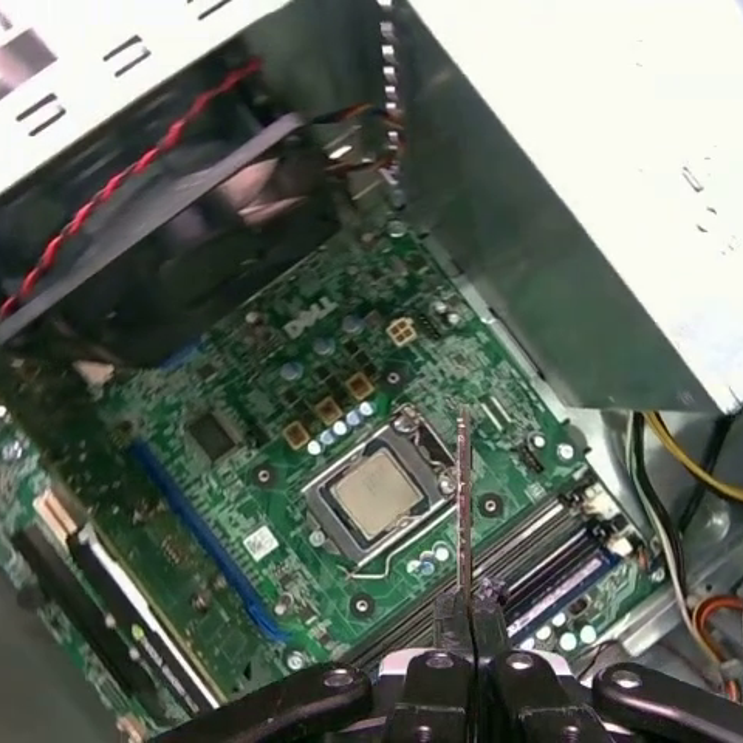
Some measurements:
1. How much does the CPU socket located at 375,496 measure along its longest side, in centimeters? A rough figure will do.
7 cm
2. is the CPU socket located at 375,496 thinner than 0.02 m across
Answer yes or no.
no
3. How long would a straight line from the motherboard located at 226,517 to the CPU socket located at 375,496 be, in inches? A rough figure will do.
3 in
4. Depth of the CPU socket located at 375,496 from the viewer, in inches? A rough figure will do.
11 in
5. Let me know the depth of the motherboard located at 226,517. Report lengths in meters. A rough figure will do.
0.28 m
